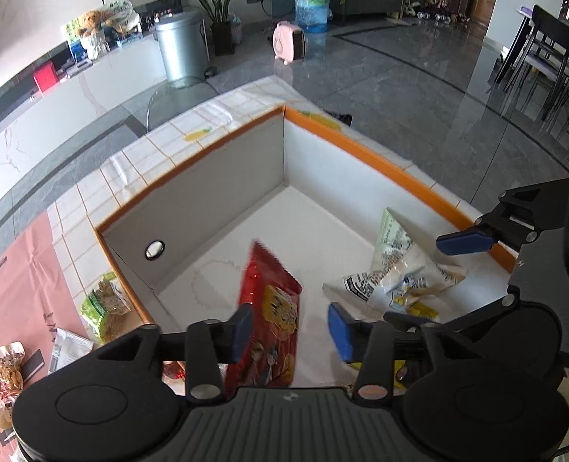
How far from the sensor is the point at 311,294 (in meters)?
0.282

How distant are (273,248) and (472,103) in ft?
5.795

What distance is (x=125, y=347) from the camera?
0.079 m

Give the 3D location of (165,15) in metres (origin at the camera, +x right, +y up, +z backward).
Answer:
(-0.707, 1.287, -1.219)

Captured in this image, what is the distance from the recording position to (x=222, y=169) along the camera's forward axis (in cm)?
26.4

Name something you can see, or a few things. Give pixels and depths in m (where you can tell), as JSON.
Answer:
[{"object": "tiled desk", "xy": [98, 200], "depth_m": 0.357}, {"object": "red chip bag", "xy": [274, 315]}, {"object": "green snack bag", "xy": [106, 307], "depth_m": 0.227}]

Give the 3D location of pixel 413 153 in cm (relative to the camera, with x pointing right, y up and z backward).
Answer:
(51.8, 31.8, -103.9)

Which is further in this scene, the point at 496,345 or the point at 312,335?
the point at 312,335

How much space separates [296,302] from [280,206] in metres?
0.128

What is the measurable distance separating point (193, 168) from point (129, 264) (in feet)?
0.357

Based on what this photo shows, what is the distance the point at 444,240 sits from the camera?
0.620 feet

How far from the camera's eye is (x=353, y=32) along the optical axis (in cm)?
193.3

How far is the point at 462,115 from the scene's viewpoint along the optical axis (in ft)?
4.111

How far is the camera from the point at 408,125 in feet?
3.756

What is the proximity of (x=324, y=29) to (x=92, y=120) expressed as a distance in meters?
1.825

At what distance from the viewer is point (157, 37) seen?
1.126 metres

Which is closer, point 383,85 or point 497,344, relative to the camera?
point 497,344

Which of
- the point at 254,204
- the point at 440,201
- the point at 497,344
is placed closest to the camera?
the point at 497,344
